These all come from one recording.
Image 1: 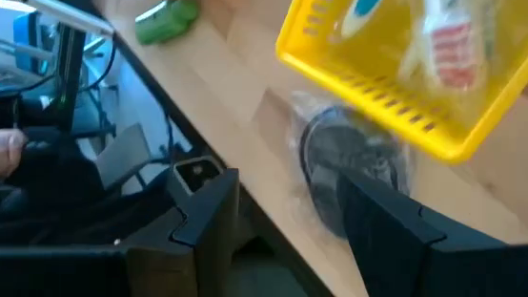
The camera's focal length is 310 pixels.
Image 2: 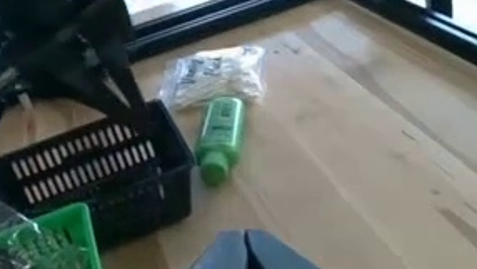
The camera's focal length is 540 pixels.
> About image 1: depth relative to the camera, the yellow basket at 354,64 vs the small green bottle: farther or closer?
closer
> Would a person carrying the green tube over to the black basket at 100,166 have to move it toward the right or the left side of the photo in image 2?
left
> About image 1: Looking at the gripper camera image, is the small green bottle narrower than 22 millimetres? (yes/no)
No.
